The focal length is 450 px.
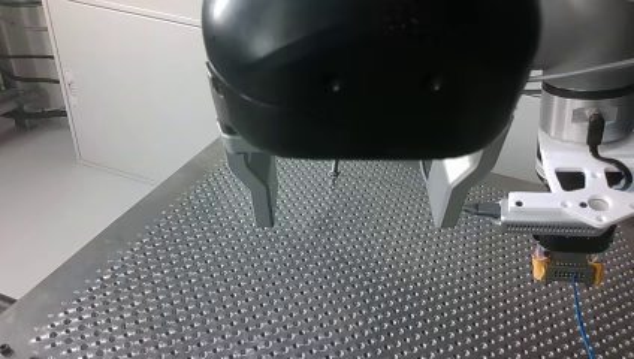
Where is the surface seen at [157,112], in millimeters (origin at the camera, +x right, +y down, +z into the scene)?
(-611, -300, 1692)

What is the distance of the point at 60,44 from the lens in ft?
5.418

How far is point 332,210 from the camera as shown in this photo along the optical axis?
29.66 inches

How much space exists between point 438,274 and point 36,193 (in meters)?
1.731

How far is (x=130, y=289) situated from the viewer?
56.5 cm

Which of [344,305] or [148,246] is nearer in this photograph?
[344,305]

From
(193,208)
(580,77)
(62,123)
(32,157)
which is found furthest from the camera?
(62,123)

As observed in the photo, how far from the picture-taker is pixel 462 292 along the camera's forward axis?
62.9 centimetres

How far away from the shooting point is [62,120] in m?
2.276

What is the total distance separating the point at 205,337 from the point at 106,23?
140.5 cm

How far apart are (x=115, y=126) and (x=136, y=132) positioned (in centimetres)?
9.3

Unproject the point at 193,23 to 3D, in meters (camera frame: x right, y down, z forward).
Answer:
(-0.413, -0.548, 1.466)

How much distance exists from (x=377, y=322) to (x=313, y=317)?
81mm

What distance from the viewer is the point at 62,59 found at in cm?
168.7

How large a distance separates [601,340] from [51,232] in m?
1.689

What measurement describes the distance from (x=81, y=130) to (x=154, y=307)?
157.0 cm

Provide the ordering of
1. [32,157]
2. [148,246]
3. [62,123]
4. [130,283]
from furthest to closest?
[62,123]
[32,157]
[148,246]
[130,283]

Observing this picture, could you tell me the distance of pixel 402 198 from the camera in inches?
31.89

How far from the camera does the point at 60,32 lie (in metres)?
1.624

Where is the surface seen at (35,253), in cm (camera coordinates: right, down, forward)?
(-97.2, 20.2, 154.3)

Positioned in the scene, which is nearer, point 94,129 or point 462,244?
point 462,244

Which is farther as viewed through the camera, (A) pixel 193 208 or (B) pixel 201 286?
(A) pixel 193 208

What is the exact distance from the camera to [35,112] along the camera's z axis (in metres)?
2.084
